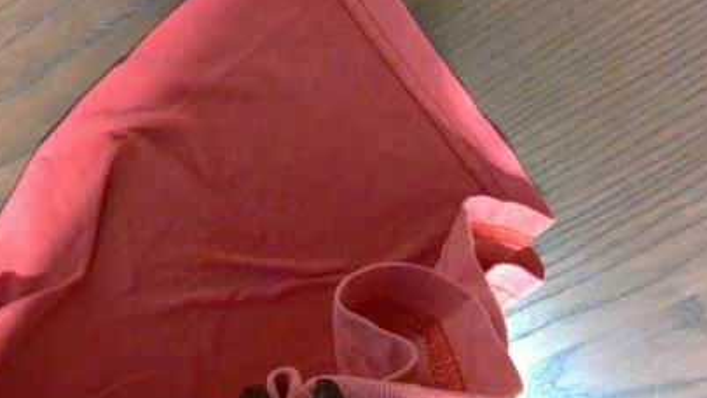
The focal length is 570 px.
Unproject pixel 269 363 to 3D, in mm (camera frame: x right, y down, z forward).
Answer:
(-40, 77, 260)

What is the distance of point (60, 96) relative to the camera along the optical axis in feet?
0.736

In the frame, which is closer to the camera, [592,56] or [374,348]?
[374,348]

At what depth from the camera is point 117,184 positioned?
0.767 feet

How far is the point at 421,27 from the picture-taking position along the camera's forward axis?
23.1 centimetres

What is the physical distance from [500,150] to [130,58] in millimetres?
157

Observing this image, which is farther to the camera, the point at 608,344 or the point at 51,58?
the point at 608,344

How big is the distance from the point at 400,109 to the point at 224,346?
0.134 metres

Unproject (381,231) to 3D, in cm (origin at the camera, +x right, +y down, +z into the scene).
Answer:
(1.1, 1.4, 25.0)

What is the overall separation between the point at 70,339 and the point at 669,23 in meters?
0.291

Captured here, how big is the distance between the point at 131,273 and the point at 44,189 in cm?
5.2

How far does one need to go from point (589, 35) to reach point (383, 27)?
0.082 m

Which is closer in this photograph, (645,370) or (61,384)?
(61,384)

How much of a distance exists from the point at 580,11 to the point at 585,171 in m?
0.067

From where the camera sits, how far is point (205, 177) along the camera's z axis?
237 mm

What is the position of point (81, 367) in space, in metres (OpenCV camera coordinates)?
(-0.131, 0.081, 0.256)

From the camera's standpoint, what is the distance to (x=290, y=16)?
0.734 ft

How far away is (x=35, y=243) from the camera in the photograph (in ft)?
0.770

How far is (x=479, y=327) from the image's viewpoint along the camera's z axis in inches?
6.79

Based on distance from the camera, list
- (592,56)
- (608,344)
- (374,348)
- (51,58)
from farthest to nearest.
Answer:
1. (608,344)
2. (592,56)
3. (51,58)
4. (374,348)

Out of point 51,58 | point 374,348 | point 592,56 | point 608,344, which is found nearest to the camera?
point 374,348

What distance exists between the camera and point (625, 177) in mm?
259

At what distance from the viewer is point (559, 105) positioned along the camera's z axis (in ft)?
0.808
